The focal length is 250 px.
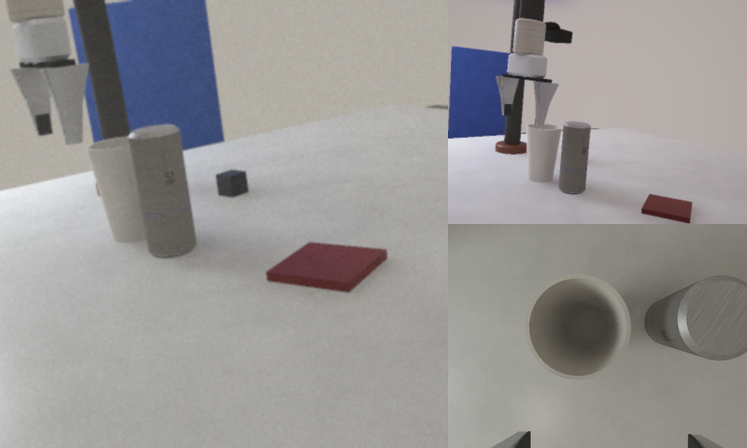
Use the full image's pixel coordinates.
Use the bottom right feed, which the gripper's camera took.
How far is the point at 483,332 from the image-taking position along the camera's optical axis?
289 millimetres

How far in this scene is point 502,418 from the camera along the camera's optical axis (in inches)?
11.50

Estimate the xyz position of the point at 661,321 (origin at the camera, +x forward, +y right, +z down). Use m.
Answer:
(0.197, 0.051, -0.011)

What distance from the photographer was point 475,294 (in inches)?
11.30

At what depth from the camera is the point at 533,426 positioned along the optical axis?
0.956 ft

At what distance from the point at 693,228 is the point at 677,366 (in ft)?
0.52

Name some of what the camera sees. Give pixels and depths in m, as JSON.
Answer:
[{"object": "can", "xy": [703, 319], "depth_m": 0.149}]

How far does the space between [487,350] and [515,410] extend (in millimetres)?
78

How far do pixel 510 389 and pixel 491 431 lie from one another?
5.6 cm

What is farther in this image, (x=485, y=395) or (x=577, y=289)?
(x=485, y=395)

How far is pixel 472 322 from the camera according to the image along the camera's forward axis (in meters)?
0.29

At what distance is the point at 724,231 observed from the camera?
0.911ft

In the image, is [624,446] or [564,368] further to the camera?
[624,446]

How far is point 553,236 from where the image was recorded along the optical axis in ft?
0.93

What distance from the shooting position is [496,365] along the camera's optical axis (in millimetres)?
290

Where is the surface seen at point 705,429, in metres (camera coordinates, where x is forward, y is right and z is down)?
(0.287, 0.125, 0.109)
